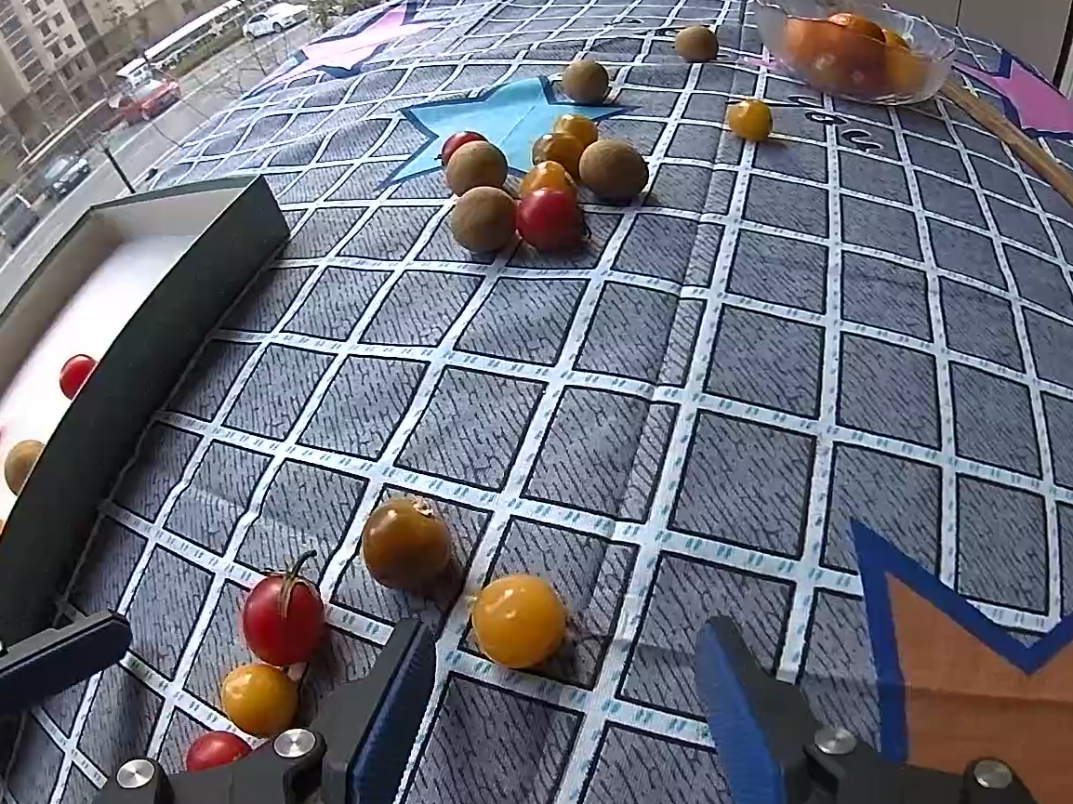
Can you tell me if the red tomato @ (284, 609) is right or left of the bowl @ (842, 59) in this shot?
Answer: left
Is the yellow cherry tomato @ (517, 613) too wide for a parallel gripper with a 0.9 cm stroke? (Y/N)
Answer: Y.
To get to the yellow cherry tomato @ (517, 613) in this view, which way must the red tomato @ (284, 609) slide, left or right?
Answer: right
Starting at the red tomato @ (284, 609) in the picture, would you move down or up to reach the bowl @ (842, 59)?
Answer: up
